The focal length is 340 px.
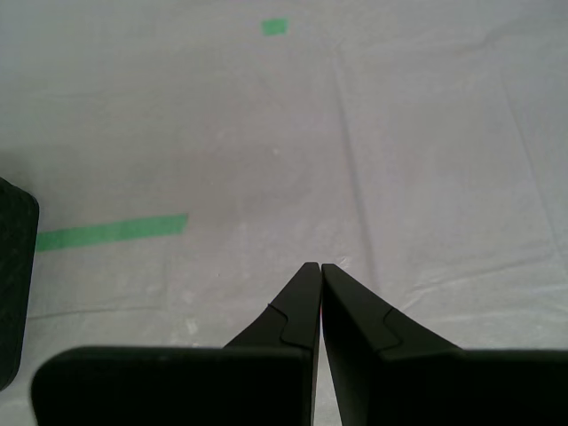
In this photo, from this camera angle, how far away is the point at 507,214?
0.315 meters

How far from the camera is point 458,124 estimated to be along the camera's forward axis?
33.9 cm

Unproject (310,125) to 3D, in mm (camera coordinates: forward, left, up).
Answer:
(342, -20, 89)

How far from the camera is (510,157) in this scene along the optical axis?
0.329m

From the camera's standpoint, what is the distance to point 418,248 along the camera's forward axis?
0.310 m

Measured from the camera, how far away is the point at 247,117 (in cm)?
34.6

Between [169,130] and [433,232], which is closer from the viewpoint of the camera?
[433,232]

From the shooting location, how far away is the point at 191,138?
34.0cm

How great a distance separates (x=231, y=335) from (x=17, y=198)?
0.222 meters

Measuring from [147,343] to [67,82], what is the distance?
0.285 meters

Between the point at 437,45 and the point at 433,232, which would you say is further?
the point at 437,45

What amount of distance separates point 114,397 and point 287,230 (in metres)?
0.281

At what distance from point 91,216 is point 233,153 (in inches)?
5.77

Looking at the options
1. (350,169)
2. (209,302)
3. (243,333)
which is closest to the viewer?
(243,333)

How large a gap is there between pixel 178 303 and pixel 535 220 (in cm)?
33.3

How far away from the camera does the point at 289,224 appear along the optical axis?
0.317 m

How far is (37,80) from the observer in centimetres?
36.1

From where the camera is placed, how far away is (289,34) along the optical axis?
1.221 feet

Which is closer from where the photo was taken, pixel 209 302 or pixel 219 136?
pixel 209 302

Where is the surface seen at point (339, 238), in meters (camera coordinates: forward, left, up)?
(0.314, -0.045, -0.022)

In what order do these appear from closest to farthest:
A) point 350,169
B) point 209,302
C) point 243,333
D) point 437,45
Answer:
point 243,333 → point 209,302 → point 350,169 → point 437,45

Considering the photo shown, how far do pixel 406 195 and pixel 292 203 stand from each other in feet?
0.351

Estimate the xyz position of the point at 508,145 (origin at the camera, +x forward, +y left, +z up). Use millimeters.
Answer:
(332, -213, 68)
